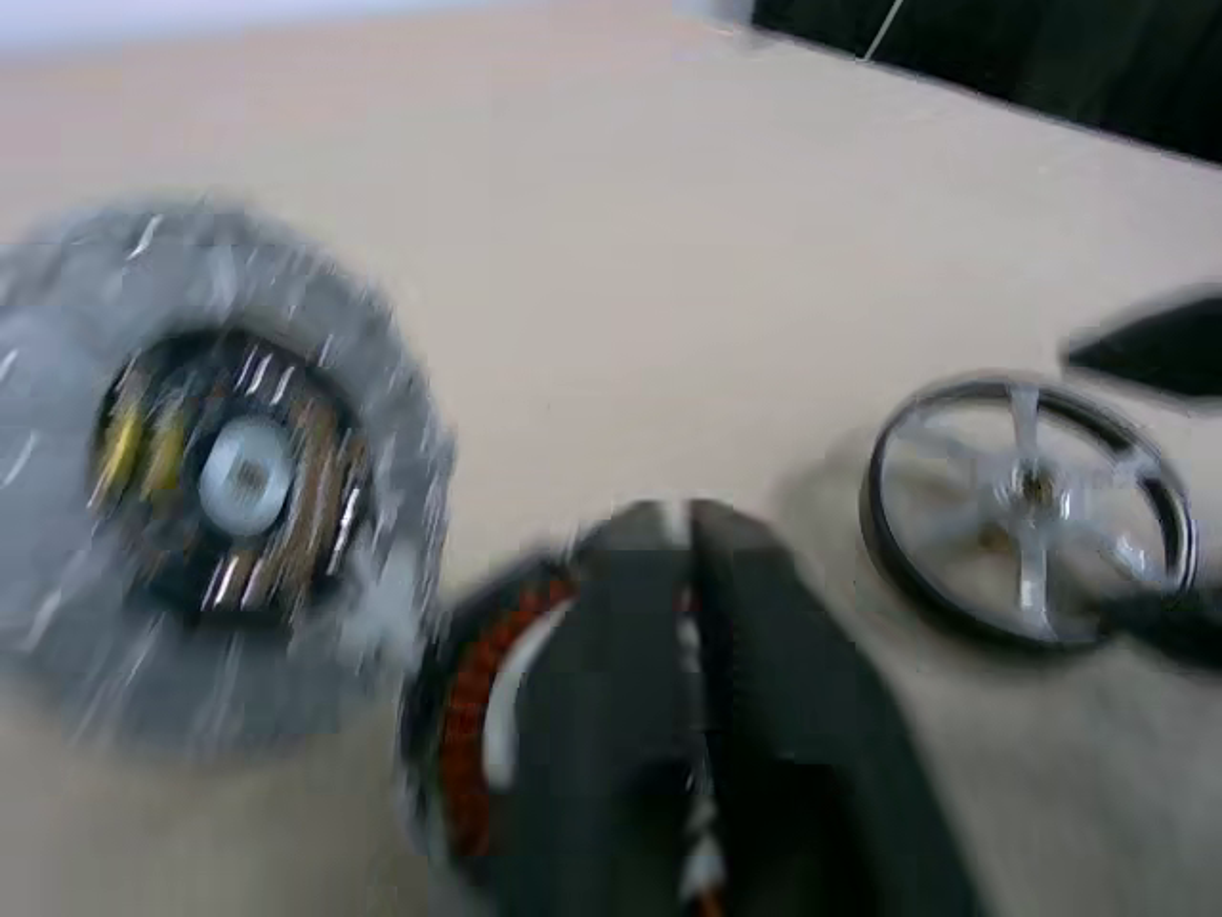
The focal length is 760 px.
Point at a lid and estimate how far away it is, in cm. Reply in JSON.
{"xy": [220, 480], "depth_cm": 12.9}
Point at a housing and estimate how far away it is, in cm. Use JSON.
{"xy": [461, 709], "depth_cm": 15.2}
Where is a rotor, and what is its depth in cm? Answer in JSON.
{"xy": [1032, 505], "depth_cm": 20.0}
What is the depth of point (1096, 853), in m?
0.160
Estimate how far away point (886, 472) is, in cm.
21.6
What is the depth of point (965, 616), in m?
0.190
